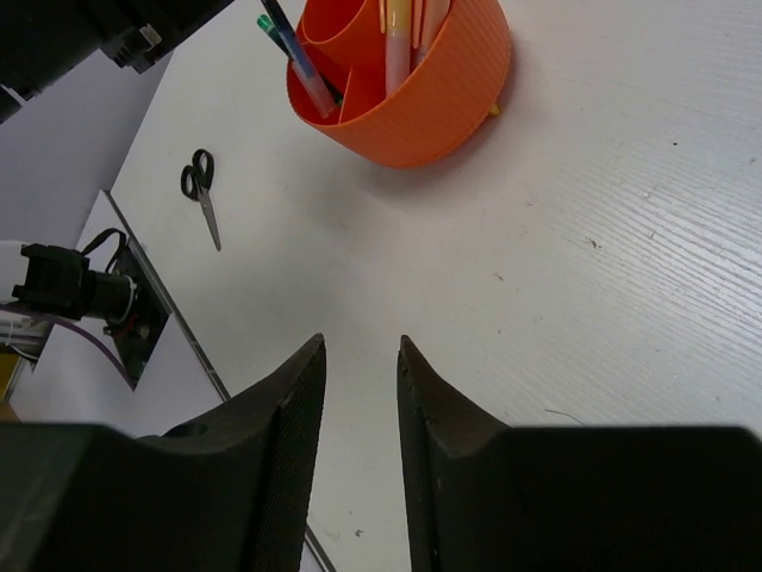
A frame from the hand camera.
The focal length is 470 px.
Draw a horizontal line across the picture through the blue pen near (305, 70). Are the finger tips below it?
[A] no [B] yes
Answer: B
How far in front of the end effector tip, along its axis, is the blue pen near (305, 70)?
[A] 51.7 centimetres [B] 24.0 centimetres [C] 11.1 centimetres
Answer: B
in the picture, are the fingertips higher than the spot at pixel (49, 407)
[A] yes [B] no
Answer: A
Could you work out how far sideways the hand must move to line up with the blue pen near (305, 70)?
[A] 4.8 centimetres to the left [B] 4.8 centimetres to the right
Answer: A
